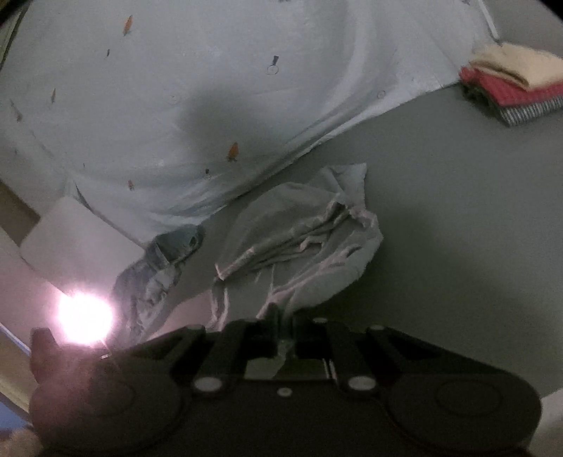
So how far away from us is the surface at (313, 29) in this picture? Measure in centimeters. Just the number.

48.0

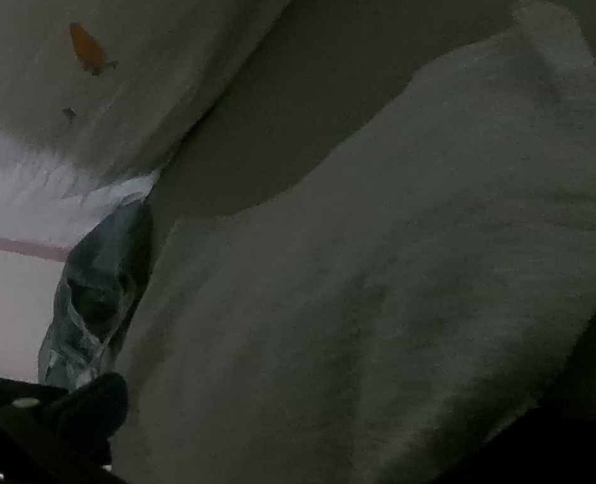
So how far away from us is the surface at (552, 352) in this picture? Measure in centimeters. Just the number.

9.3

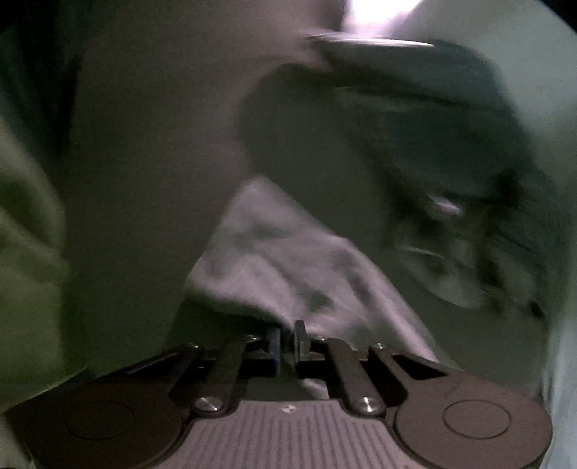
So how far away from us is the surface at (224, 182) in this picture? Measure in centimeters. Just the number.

21.2

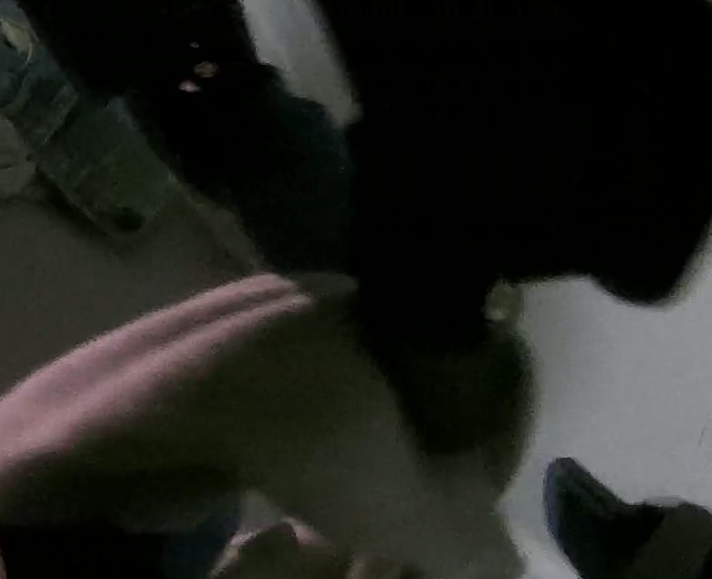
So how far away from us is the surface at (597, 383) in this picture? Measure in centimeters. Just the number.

58.9

